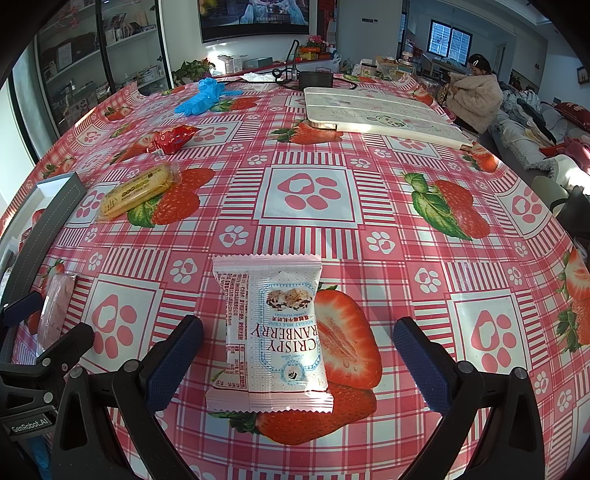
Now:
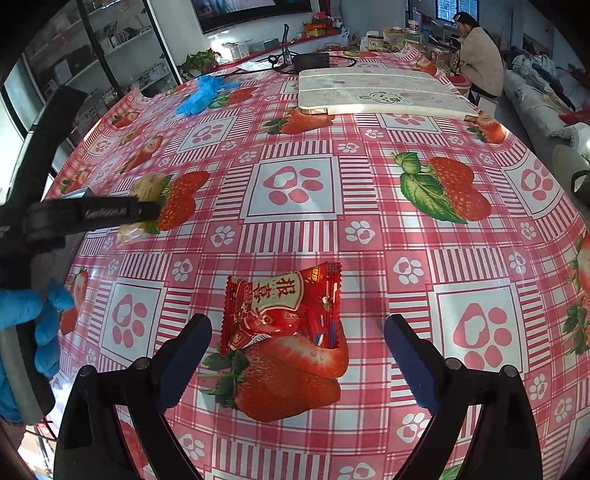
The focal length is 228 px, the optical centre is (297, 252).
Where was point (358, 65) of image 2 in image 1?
[358, 89]
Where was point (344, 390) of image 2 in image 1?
[380, 400]
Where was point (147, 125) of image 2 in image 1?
[142, 121]
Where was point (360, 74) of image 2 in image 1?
[363, 98]
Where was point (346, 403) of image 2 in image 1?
[383, 413]
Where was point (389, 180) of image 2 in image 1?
[402, 196]
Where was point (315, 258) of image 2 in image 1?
[339, 265]
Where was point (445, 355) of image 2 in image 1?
[464, 358]
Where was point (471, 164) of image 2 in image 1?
[469, 189]
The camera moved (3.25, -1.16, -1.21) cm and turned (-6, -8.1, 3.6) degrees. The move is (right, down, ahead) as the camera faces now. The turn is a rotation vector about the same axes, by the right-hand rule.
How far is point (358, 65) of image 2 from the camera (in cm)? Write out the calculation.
Match in image 1: (358, 89)
Lens distortion: too large to triangulate
Estimated depth ≈ 33.1 cm
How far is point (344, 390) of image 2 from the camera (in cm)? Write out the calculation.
Match in image 1: (380, 400)
Lens distortion: too large to triangulate
Estimated depth ≈ 10.0 cm
